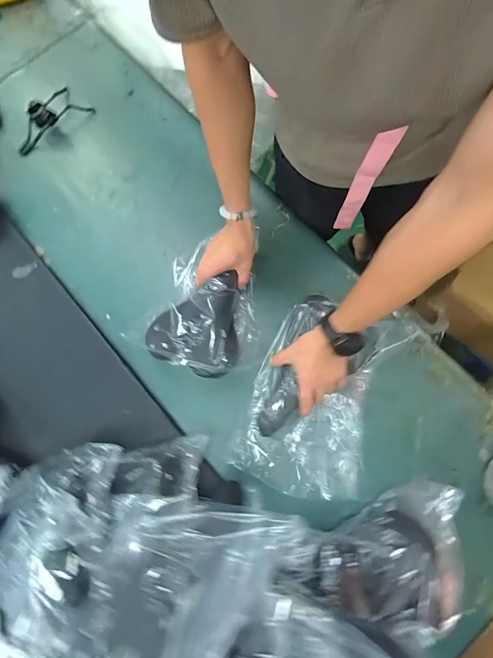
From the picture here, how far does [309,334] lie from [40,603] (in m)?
0.469

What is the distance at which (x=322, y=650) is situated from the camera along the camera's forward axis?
39.7 centimetres

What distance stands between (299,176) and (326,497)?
0.571 metres

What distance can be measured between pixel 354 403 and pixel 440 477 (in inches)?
7.40

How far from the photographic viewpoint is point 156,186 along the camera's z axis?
2.317 feet

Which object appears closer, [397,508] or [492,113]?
[492,113]

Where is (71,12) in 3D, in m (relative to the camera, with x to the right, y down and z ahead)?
(-0.438, -0.795, 0.836)

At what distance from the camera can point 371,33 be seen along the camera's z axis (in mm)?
258

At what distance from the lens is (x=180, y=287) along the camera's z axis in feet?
2.145

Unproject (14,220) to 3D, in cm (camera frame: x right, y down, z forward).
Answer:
(-47.7, -22.4, 68.6)

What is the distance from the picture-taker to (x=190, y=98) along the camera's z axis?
1223mm

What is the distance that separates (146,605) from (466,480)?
0.535 metres

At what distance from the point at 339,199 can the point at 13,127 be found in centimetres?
73.5

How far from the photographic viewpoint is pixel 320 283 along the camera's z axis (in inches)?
26.24

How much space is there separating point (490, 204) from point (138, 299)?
57.1 centimetres

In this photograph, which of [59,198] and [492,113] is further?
[59,198]

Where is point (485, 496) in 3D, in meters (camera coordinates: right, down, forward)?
(0.410, 0.288, 0.572)

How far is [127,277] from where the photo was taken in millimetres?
674

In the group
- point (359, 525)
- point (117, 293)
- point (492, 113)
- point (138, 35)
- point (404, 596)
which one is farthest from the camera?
point (138, 35)

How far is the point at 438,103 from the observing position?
322 millimetres

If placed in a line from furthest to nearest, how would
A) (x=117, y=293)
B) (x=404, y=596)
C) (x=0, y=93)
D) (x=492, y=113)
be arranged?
(x=0, y=93), (x=117, y=293), (x=404, y=596), (x=492, y=113)

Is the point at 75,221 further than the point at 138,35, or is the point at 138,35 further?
the point at 138,35

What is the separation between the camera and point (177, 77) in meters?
1.217
